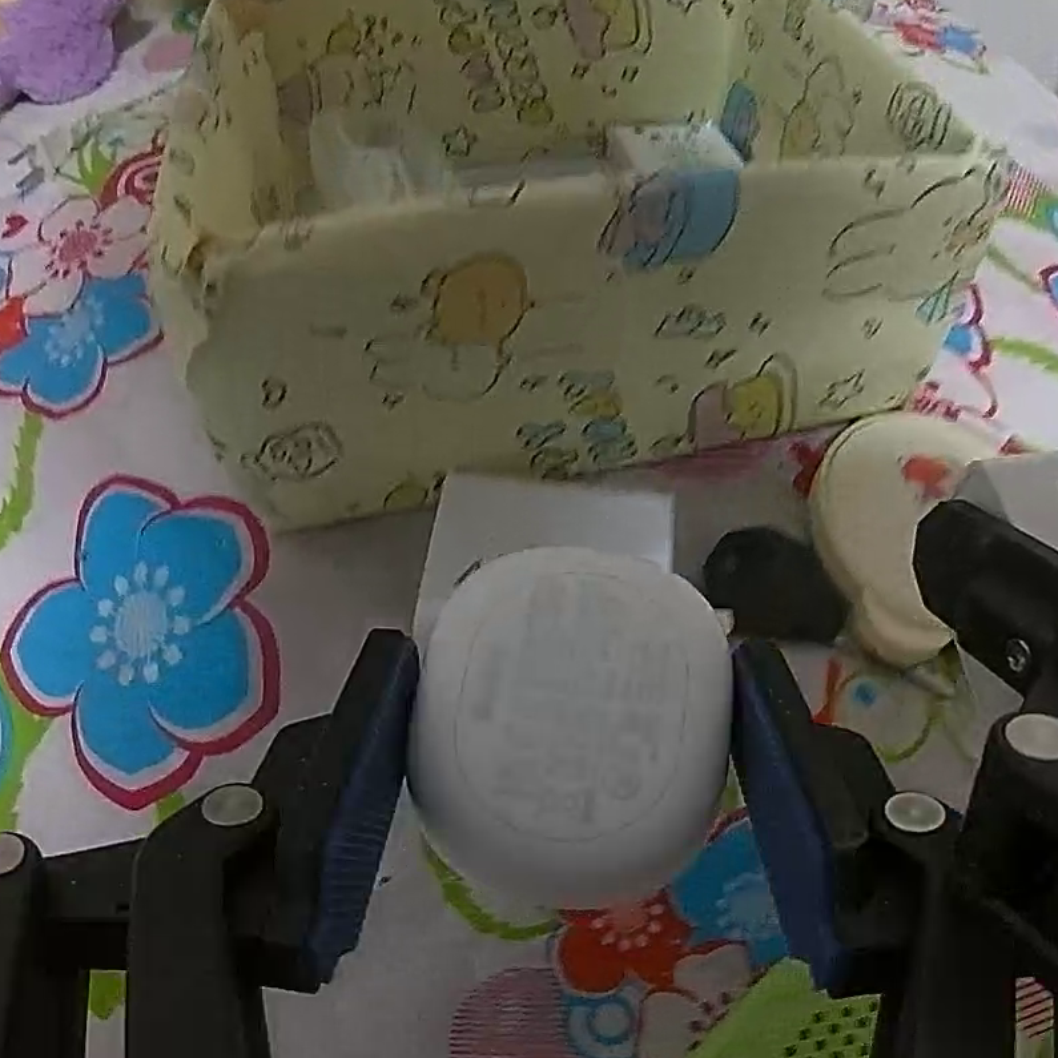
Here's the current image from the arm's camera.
<question>How far away from the viewer does the yellow cartoon-print storage box at pixel (583,309) sit? In mm, please. Leave out the unit.</question>
<answer>165</answer>
